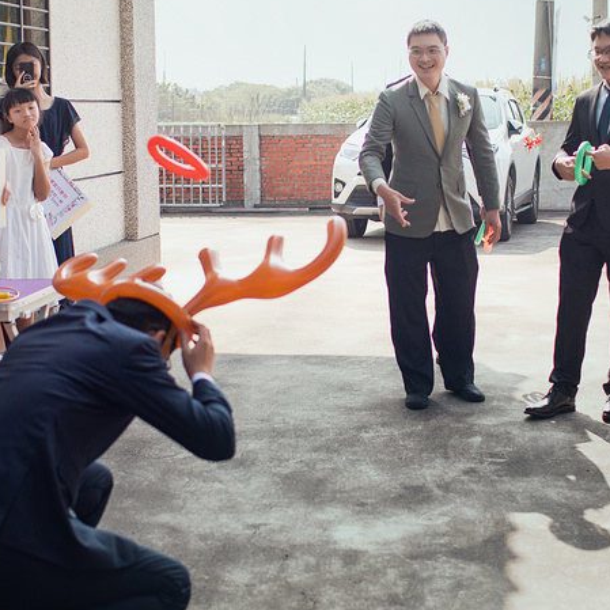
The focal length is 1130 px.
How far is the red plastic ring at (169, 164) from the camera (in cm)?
599.2
